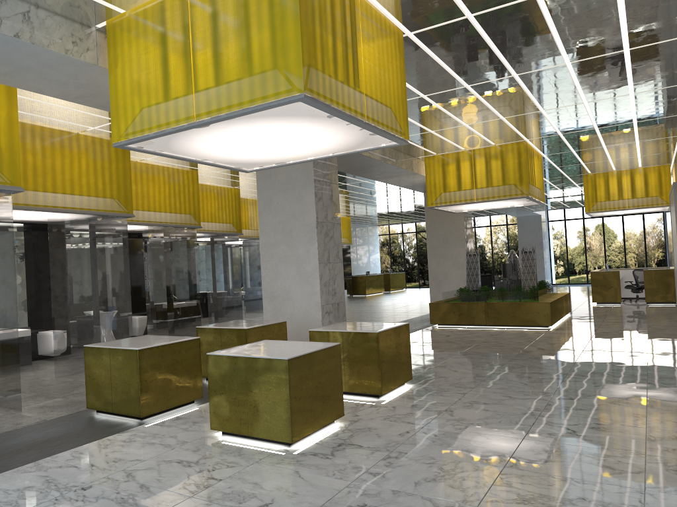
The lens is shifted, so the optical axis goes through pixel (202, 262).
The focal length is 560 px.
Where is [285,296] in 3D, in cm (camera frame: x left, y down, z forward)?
(-207, 86, 1395)

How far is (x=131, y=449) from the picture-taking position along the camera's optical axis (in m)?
7.40

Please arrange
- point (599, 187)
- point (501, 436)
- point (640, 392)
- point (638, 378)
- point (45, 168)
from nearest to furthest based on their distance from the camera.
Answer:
point (501, 436), point (640, 392), point (638, 378), point (45, 168), point (599, 187)

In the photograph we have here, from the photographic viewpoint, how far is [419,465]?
6286mm

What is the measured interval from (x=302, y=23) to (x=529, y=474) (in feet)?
17.6

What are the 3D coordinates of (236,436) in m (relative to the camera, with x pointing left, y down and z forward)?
(-0.47, 2.37, 7.65)

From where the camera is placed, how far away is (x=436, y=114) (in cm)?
1392

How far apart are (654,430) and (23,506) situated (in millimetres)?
7641

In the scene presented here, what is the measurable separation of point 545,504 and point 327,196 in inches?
378

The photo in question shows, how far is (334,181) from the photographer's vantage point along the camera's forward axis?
47.0 ft

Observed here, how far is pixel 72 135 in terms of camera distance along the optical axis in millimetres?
13647

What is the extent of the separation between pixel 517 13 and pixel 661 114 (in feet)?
33.0

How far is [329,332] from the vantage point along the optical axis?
9893 millimetres

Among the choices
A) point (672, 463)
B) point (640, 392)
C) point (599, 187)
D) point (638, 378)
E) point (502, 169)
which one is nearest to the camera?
point (672, 463)

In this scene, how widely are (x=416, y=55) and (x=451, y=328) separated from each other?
1179cm

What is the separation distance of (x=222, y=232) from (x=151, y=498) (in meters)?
18.2

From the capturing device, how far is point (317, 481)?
5.97 meters

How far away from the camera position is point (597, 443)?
6.72 meters

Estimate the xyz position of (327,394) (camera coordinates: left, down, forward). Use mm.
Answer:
(-1737, 1832, 7797)

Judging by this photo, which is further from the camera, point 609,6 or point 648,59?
point 648,59

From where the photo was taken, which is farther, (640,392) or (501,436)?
(640,392)

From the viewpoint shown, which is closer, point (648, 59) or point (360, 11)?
point (360, 11)

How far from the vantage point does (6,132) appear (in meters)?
9.78
